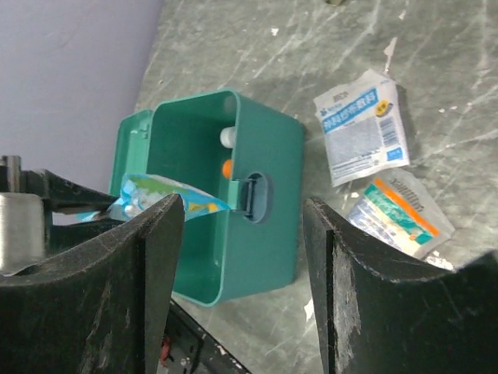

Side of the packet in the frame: right.
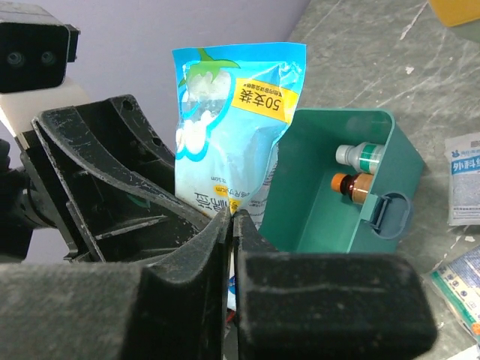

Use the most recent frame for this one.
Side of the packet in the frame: right.
